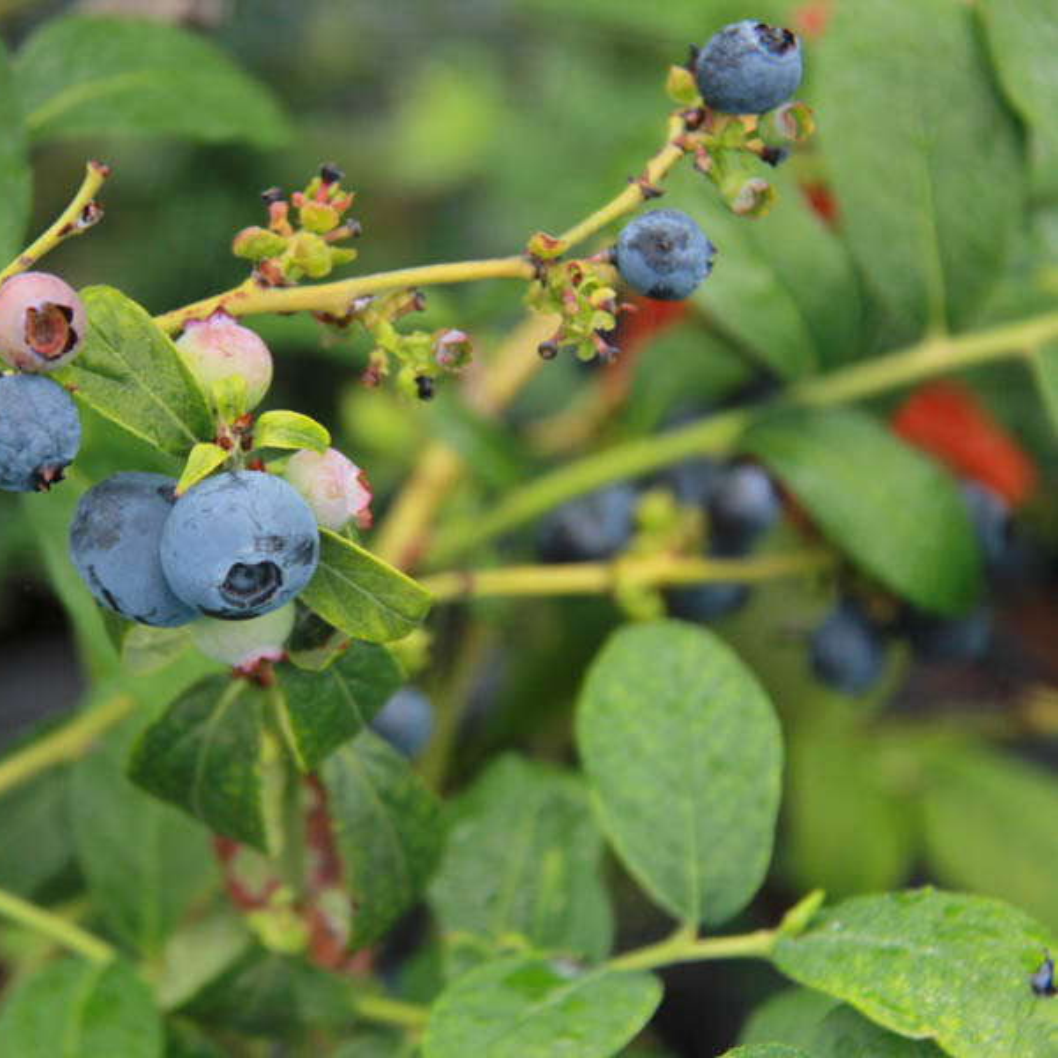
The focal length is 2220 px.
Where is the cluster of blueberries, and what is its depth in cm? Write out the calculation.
Pixel: (739, 535)
Edges: (549, 514), (990, 619)
Size in pixels = sqrt((990 - 549)^2 + (619 - 514)^2) = 453 px
Actual size: about 6.8 cm
Distance from the camera = focal length * actual size / size in pixels = 2220 * 6.8 / 453 = 33.3 cm
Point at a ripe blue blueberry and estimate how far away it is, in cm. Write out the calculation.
Pixel: (240, 545)
Edges: (166, 570), (312, 519)
Size in pixels = sqrt((312 - 166)^2 + (570 - 519)^2) = 155 px
Actual size: about 1.4 cm
Distance from the camera = focal length * actual size / size in pixels = 2220 * 1.4 / 155 = 20.1 cm
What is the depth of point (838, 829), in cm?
38.4
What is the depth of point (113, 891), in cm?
28.8
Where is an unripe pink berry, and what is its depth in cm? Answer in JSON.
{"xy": [36, 321], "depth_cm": 20.6}
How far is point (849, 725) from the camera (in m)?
0.405
